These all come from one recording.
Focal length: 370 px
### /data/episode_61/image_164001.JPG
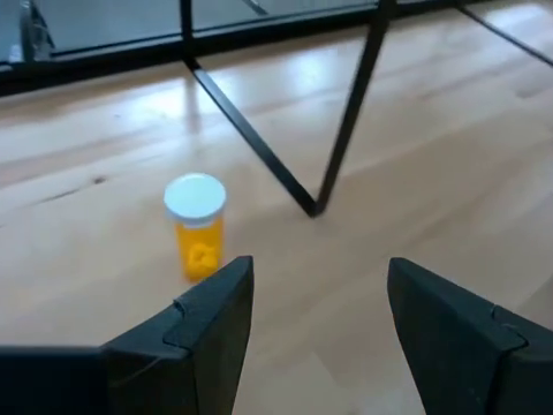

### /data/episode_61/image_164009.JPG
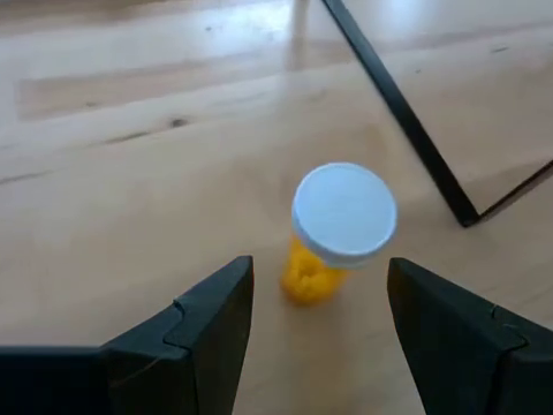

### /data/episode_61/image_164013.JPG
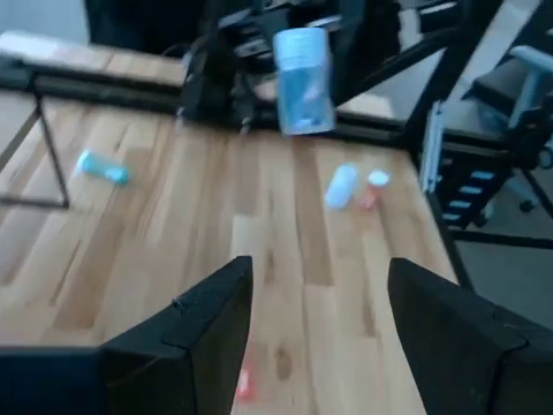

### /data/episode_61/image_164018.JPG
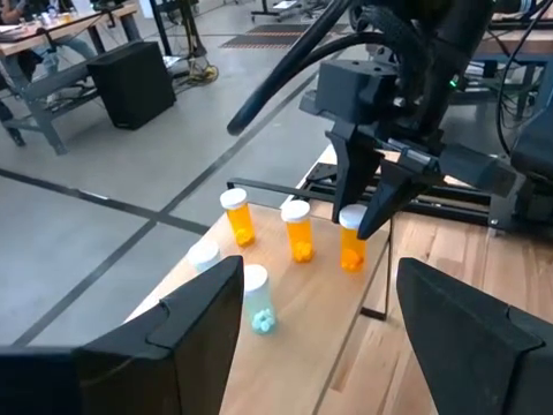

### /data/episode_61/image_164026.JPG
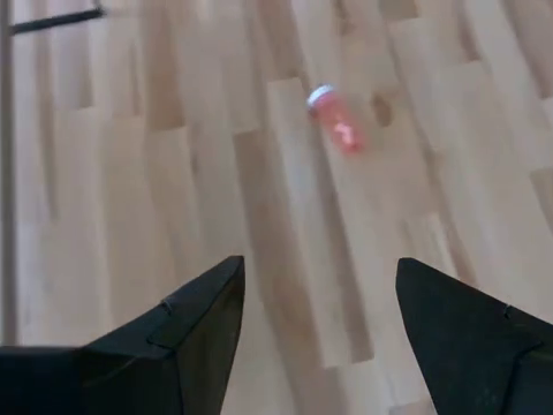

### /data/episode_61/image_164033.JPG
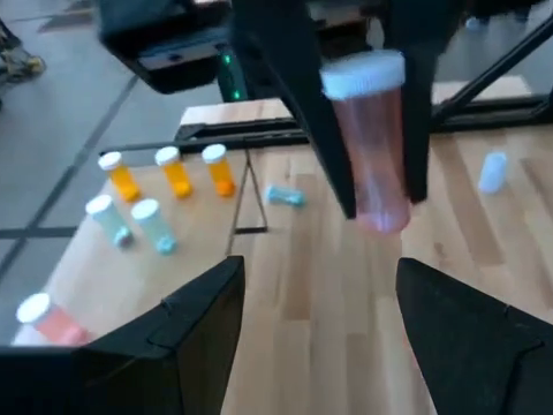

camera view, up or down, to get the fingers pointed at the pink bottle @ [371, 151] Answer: Up.
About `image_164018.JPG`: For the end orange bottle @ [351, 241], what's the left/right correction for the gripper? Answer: Right: 4.0cm.
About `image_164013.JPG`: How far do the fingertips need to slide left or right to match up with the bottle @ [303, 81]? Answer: Left: 0.5cm.
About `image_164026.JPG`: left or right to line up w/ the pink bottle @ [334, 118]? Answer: Right.
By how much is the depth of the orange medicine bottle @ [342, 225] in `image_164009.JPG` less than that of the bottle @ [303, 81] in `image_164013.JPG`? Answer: 12.4cm.
